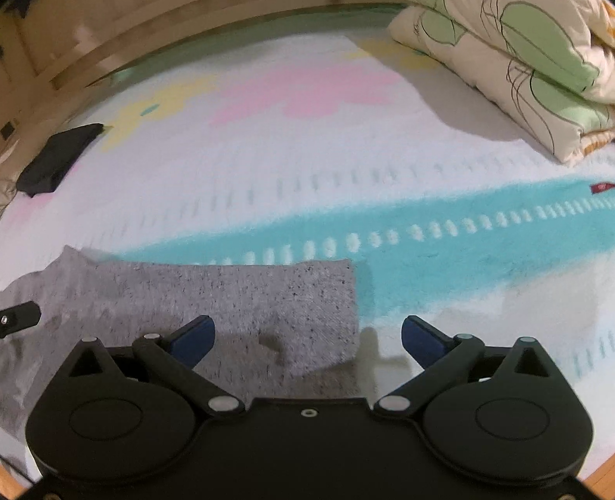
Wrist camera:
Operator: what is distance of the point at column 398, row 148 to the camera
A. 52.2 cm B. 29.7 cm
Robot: B
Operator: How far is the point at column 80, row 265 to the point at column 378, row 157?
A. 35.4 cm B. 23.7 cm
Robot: A
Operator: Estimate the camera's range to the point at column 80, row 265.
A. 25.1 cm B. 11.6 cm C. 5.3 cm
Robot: A
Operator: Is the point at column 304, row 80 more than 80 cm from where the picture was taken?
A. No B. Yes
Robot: A
